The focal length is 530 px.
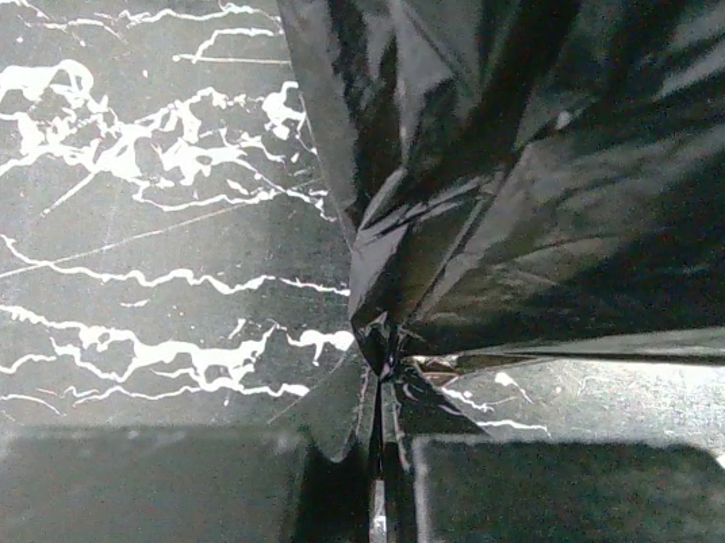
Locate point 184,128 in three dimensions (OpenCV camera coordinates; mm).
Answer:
(-91, -73, 274)

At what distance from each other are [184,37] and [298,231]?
122 millimetres

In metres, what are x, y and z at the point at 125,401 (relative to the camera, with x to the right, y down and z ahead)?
(-0.113, 0.063, 0.256)

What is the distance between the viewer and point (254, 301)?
0.848 ft

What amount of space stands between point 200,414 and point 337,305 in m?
0.082

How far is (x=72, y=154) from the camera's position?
0.276m

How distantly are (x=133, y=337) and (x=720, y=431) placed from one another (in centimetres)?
28.2

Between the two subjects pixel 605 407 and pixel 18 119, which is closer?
pixel 605 407

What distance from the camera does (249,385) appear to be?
253 millimetres

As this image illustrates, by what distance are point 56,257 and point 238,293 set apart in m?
0.095

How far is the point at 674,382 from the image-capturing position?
23.9 centimetres

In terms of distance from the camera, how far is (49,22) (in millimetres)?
288

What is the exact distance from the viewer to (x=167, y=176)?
0.888 feet

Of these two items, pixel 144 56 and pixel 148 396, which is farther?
pixel 144 56

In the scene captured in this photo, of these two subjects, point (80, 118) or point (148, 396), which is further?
point (80, 118)

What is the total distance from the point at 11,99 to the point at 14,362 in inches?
5.39

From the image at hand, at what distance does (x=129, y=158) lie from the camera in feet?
0.897

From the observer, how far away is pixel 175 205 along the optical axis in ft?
0.880

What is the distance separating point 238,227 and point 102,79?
0.110 m

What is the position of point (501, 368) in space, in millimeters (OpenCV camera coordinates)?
(64, 45, 241)

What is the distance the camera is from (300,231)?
26.2cm
